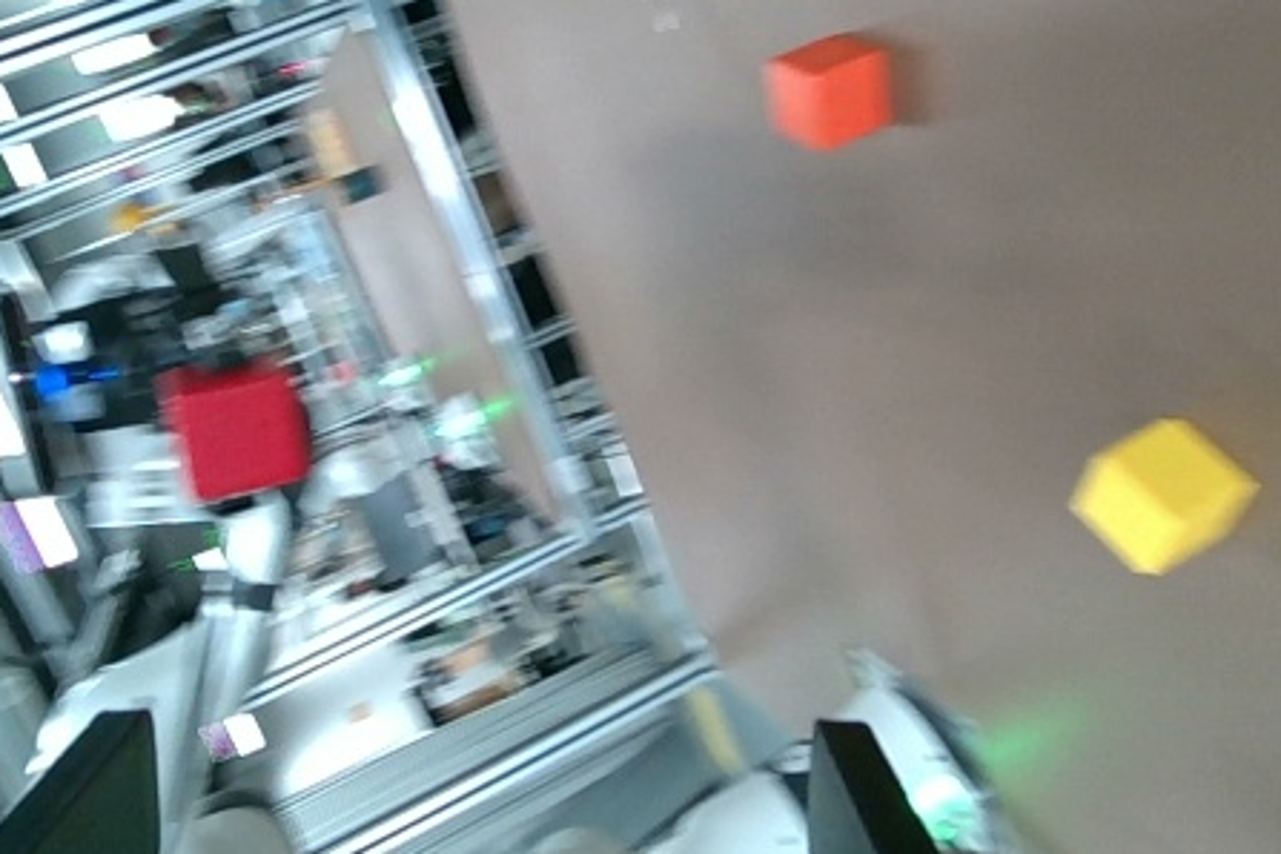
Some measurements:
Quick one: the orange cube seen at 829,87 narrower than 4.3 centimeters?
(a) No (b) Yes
(a)
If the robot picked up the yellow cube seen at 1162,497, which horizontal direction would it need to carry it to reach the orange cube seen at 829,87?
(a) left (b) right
(a)
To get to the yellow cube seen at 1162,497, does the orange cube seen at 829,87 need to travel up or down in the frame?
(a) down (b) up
(a)
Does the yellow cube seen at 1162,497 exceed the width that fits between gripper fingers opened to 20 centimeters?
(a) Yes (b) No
(b)
